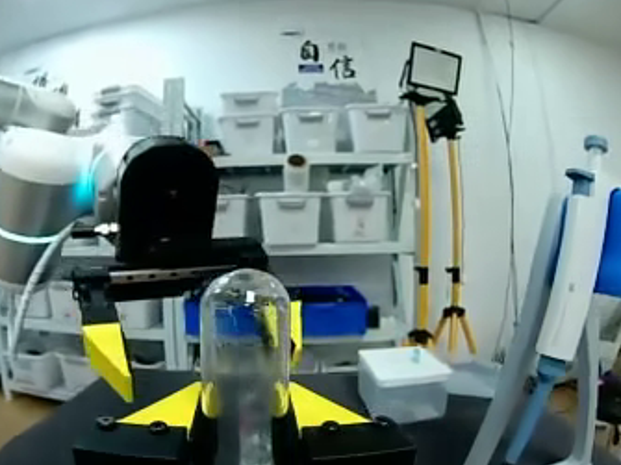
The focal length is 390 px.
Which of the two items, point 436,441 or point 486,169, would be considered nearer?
point 436,441

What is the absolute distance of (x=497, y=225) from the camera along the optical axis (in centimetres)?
235.7

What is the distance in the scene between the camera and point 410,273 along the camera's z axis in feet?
7.415

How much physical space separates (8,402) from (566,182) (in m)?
3.995

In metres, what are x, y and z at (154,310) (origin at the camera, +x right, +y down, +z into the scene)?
(-0.786, 0.398, 1.854)

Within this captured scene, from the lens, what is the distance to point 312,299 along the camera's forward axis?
2144 mm

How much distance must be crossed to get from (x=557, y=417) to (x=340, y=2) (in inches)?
105.11

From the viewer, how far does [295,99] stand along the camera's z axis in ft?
7.652

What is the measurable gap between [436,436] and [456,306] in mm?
1599

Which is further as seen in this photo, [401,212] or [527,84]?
[527,84]

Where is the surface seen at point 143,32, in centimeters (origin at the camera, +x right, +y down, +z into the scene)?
(-111.6, -143.4, 231.6)

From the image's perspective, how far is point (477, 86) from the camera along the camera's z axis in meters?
2.381

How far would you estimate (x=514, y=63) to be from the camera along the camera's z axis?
2412mm

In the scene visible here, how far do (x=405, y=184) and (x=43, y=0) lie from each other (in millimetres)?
2632

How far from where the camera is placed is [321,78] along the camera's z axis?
2.345m

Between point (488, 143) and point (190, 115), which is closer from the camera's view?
point (190, 115)

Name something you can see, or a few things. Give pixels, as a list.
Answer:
- clear test tube (243, 351)

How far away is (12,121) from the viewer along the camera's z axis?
1.676 feet
